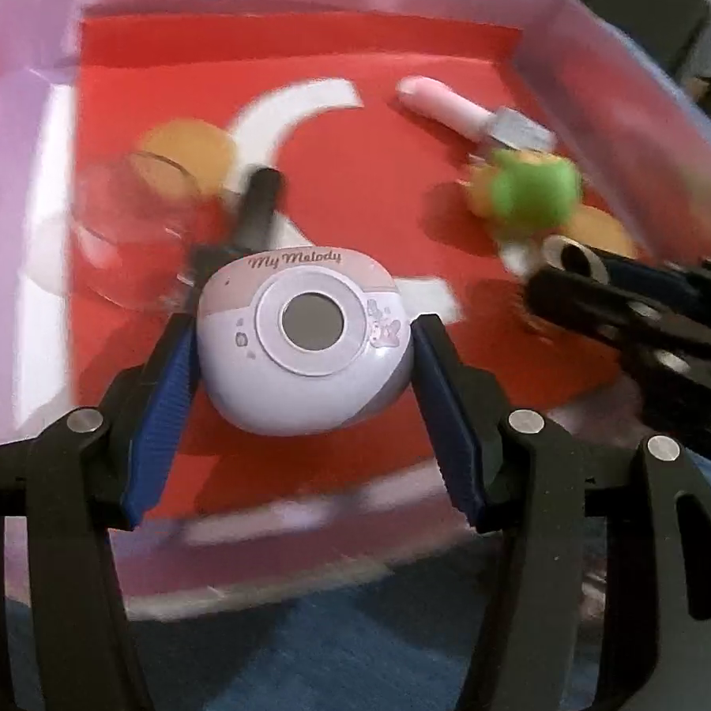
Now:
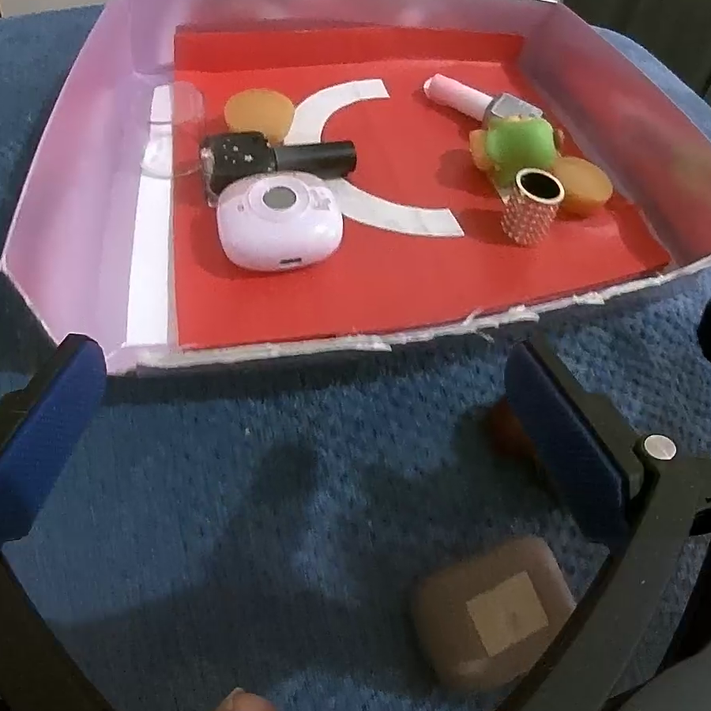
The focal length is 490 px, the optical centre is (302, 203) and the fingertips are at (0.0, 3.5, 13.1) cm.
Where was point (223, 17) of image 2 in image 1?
out of view
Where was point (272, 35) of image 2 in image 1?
[210, 18]
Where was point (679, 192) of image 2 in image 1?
[696, 230]
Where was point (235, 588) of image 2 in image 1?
out of view
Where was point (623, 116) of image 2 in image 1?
[633, 133]
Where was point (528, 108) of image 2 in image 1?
[534, 130]
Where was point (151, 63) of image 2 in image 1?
[49, 54]
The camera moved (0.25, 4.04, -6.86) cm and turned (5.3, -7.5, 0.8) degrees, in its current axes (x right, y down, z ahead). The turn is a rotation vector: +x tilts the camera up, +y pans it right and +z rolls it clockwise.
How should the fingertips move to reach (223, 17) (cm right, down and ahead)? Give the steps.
Match in image 1: out of view, so can't triangulate
Depth by eye ≈ 29.1 cm
Right of the camera ≈ -4.9 cm
Down from the camera ≈ -11.7 cm
From the fingertips = (right, down, depth) - fingertips = (-4.9, -11.7, 29.1) - (0.0, 3.5, 13.1) = (-4.9, -15.2, 16.0) cm
Between the fingers? no
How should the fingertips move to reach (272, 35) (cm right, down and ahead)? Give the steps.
Match in image 1: (210, 18)
Lens distortion: small
Without the rotation = (210, 18) rotated by (-5.3, 7.5, -0.8) degrees = (275, 71)
Shift in y = 71 - 35 = 36 px
Pixels from centre = 71 - 203 = -132 px
Depth = (focal length × move down - pixels from centre × move ahead) / shift = (490 × 4.04 - (-132) × (-6.86)) / 36 = (1979.6 - 905.52) / 36 = 1074.08 / 36 = 29.8 cm
Right of the camera ≈ -1.9 cm
Down from the camera ≈ -10.7 cm
From the fingertips = (right, down, depth) - fingertips = (-1.9, -10.7, 29.8) - (0.0, 3.5, 13.1) = (-1.9, -14.2, 16.7) cm
Between the fingers? no
